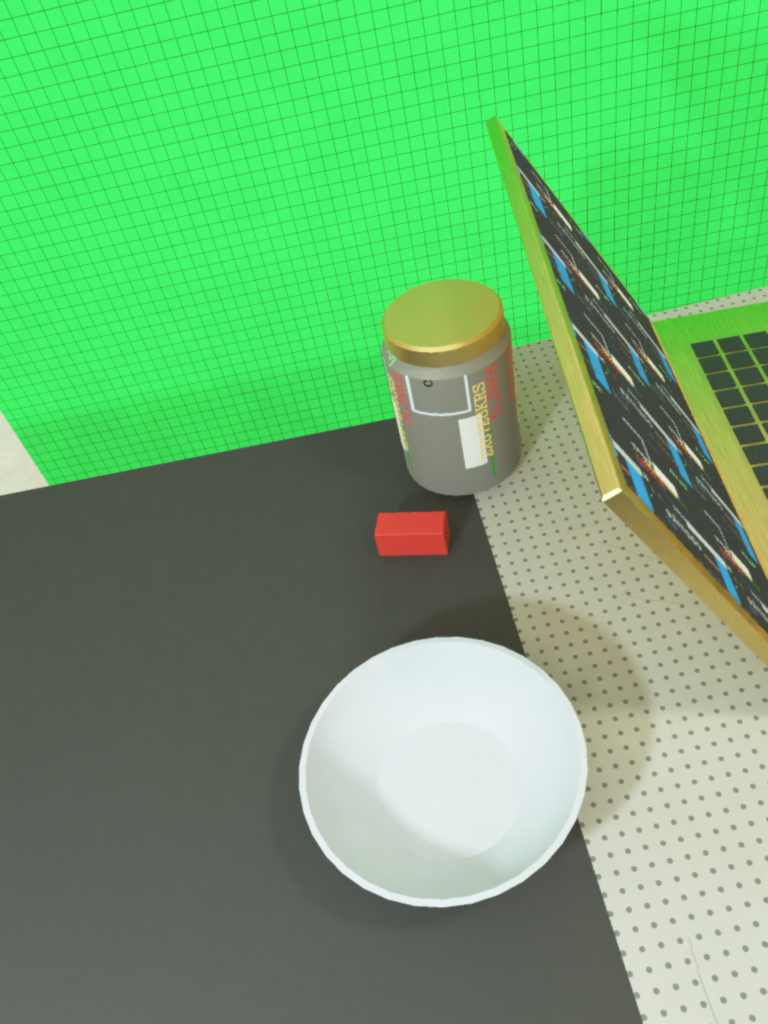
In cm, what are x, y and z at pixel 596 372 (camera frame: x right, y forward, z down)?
(9.5, 38.6, -6.2)

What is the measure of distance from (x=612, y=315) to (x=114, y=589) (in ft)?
1.21

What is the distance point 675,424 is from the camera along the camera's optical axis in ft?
1.62

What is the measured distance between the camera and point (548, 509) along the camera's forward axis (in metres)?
0.57

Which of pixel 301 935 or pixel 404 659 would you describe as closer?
pixel 301 935

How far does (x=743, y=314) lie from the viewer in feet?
2.14

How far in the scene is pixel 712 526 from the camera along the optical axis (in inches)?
16.69

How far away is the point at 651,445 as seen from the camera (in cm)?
40.3

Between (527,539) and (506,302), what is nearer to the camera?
(527,539)

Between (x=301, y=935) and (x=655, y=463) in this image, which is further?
(x=301, y=935)

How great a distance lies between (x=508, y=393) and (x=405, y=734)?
21.9cm

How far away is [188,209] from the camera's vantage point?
90.4 cm

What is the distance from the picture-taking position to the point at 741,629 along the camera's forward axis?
0.38m

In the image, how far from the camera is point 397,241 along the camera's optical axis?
3.120ft

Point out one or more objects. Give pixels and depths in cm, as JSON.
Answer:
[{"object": "bowl", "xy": [443, 771], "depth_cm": 45.4}]

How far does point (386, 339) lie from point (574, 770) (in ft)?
0.88

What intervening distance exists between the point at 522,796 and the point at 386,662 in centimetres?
9.8

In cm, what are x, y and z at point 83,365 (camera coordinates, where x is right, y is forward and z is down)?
(-35.8, 103.0, -17.4)
